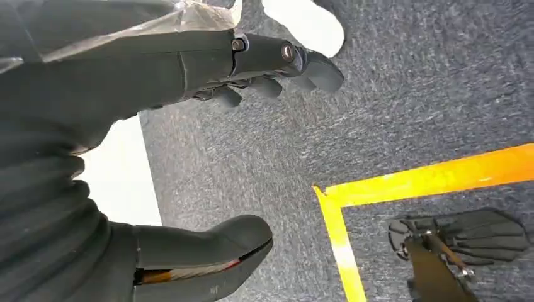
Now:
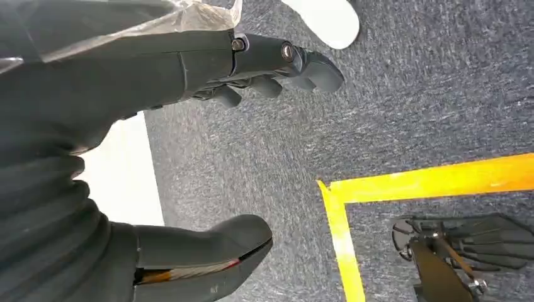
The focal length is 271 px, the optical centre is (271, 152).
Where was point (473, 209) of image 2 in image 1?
[464, 205]
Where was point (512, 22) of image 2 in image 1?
[484, 25]
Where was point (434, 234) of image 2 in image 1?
[428, 231]
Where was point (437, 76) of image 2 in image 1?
[420, 79]
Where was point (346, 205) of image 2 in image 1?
[342, 209]
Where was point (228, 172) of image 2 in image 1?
[227, 183]
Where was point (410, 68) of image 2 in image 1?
[394, 73]
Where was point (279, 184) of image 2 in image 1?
[276, 192]
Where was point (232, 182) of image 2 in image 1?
[231, 193]
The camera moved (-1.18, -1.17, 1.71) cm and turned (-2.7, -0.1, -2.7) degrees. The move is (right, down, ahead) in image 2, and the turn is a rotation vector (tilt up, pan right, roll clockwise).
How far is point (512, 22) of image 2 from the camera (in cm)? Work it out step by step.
In image 1: (484, 25)
Lens distortion: small
Without the rotation = (484, 25) rotated by (2.7, 0.1, 2.7) degrees = (496, 19)
Parallax in x = 496 - 512 = -16 px
Pixels from centre = 496 - 271 = 225 px
Depth = (focal length · move right - pixels from centre · move ahead) / parallax = (271 · (-1.18) - 225 · 1.71) / (-16) = (-319.78 - 384.75) / (-16) = -704.53 / (-16) = 44.0 cm
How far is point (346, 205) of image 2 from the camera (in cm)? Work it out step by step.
In image 1: (342, 209)
Lens distortion: small
Without the rotation = (342, 209) rotated by (2.7, 0.1, 2.7) degrees = (339, 199)
Parallax in x = 339 - 346 = -7 px, too small to triangulate
Depth by eye ≈ 68.3 cm
